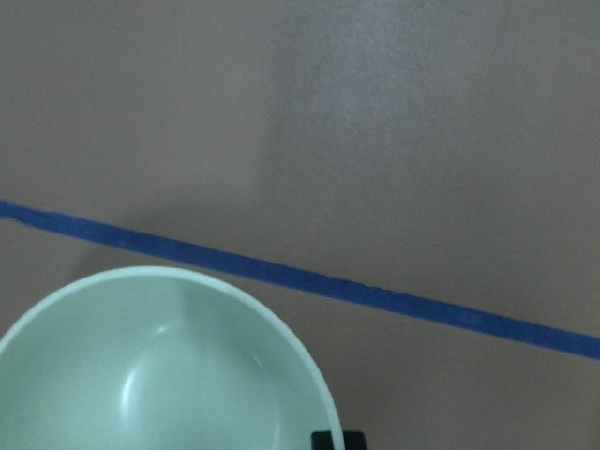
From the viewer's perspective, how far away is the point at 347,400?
0.20m

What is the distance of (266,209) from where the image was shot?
204mm

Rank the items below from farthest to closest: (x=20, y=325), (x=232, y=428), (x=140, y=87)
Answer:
(x=140, y=87) > (x=232, y=428) > (x=20, y=325)

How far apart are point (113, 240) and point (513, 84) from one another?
20.5cm

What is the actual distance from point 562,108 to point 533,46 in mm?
33

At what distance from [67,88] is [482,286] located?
0.720ft

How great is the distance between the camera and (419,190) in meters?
0.20

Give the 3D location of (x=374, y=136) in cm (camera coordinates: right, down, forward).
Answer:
(3.5, -4.2, 20.7)

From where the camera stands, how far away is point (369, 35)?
212 millimetres

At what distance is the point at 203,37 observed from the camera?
0.699 ft

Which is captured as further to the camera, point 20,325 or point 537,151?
point 537,151

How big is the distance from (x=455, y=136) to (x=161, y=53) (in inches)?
5.82

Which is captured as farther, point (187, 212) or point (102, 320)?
point (187, 212)

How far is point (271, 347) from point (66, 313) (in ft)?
0.26

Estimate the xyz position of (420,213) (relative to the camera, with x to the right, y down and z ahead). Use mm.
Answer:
(56, -5, 203)

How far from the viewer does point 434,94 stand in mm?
209

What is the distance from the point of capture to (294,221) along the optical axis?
0.668ft

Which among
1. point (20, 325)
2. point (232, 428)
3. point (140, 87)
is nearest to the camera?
point (20, 325)

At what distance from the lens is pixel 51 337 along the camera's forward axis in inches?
6.38

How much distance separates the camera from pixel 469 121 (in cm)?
20.7

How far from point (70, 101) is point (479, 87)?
0.20 m

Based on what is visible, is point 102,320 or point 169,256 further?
point 169,256

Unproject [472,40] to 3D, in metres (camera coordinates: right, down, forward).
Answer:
(0.084, -0.089, 0.211)
